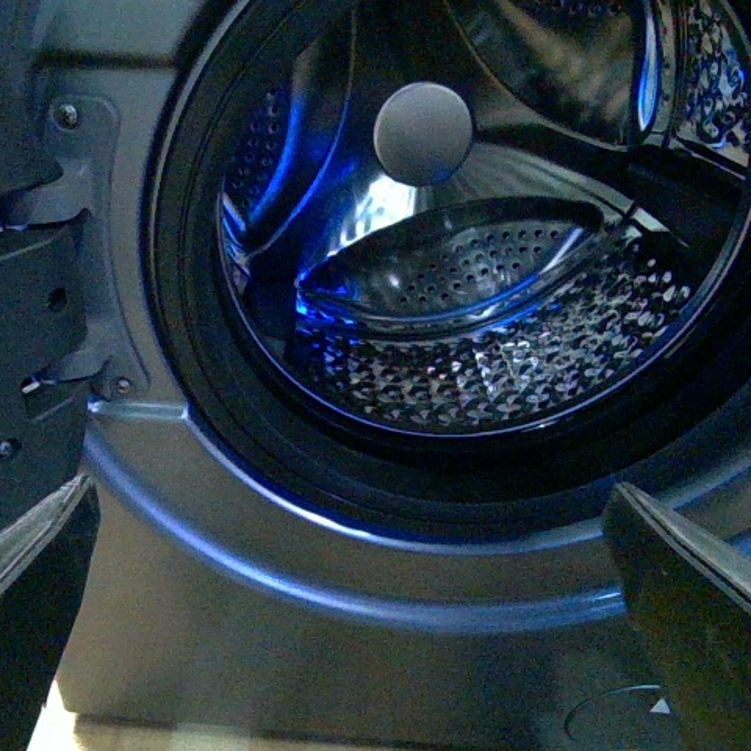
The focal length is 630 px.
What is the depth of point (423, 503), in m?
0.440
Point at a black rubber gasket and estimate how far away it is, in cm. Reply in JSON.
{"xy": [191, 313], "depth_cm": 35.0}
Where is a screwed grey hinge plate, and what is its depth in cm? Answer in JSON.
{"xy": [100, 282], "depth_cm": 33.2}
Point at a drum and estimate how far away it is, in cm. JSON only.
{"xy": [490, 359], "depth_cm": 60.4}
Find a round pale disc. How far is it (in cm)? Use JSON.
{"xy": [423, 133], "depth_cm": 71.4}
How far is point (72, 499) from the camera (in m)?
0.089
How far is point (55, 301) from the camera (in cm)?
30.9
